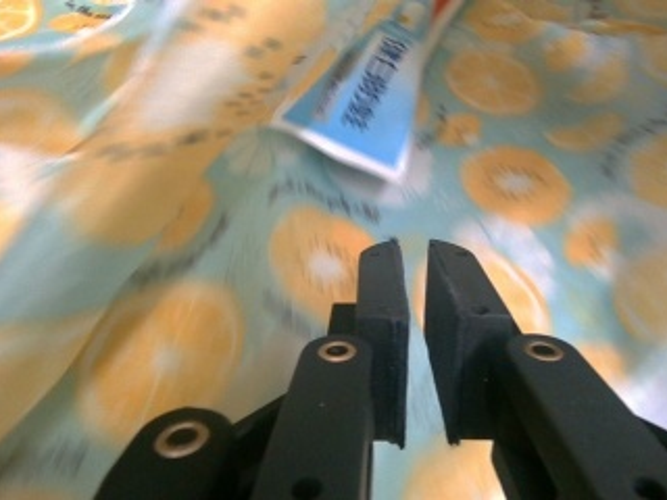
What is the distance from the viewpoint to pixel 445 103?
8.49 inches

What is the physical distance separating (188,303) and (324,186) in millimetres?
67

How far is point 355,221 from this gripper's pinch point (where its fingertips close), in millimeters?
65

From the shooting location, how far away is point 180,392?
14.1 centimetres

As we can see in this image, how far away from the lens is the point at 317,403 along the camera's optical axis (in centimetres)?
6.0

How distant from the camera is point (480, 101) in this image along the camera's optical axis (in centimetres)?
21.8

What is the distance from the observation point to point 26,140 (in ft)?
0.622

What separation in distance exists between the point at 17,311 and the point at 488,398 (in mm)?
144

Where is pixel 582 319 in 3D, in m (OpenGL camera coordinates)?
(0.092, -0.026, -0.159)

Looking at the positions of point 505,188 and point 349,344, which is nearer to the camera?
point 349,344

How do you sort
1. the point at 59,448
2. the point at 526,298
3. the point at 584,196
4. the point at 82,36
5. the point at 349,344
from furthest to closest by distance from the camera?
the point at 82,36 → the point at 584,196 → the point at 526,298 → the point at 59,448 → the point at 349,344

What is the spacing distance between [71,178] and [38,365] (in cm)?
6.9

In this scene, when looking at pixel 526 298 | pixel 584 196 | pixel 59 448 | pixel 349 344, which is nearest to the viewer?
pixel 349 344

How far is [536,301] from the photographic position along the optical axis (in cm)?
16.1

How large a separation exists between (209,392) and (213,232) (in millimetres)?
58

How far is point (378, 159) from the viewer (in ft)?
0.607

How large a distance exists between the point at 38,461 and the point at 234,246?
8.2cm

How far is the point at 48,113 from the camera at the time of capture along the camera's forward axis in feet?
0.652

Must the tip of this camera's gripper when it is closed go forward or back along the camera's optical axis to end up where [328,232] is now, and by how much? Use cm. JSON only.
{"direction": "forward", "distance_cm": 5.6}

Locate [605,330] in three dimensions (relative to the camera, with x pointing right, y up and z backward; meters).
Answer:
(0.099, -0.029, -0.157)

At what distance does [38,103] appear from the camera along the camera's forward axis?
201 mm

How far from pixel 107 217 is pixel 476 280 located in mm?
135

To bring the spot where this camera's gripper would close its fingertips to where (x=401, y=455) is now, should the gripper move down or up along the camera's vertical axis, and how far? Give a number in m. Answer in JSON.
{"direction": "down", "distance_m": 0.055}

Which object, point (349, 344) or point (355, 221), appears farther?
point (355, 221)

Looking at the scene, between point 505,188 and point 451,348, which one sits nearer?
point 451,348

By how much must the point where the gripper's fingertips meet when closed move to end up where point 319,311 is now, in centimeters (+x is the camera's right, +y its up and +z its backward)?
(-2.3, -1.3, -3.8)

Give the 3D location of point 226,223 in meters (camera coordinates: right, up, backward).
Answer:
(-0.039, 0.010, -0.171)
